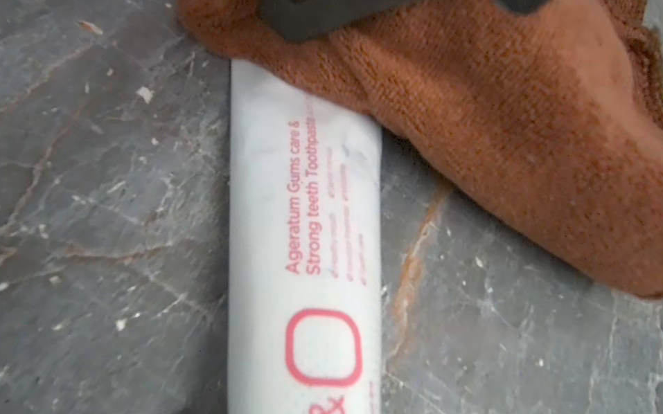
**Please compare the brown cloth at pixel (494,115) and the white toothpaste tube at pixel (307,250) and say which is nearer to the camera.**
the white toothpaste tube

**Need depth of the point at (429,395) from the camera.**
12.0 cm

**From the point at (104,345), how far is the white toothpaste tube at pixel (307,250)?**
4.8 cm

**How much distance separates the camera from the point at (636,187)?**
12.4 cm

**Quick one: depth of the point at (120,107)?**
12.0 cm

